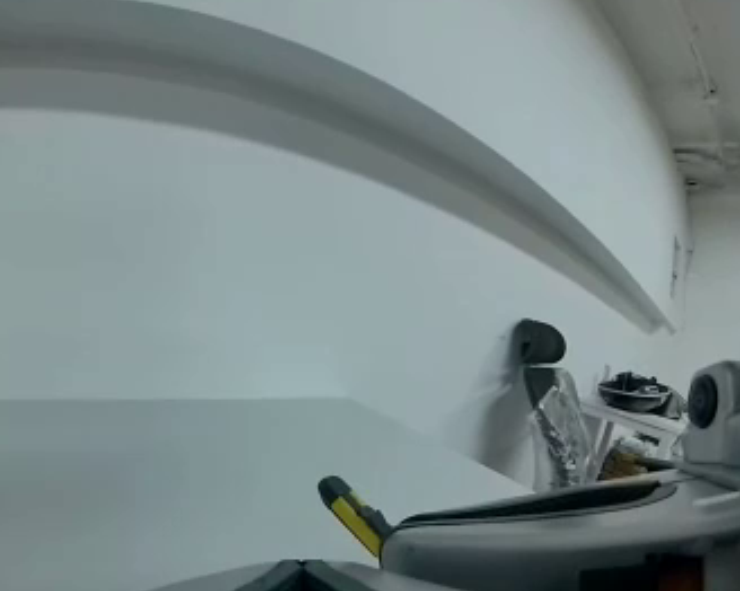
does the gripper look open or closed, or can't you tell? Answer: can't really tell
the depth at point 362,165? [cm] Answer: 89.6 cm
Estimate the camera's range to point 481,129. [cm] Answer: 94.5 cm
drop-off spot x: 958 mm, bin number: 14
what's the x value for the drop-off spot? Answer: the drop-off spot's x value is 958 mm.
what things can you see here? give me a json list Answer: ["white table", "yellow and black utility knife", "office chair with a headrest", "shelf with a dark bowl-like thing on it", "white wall", "grey robot parts"]
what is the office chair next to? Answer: it's next to a white shelf with some stuff on it, by the wall.
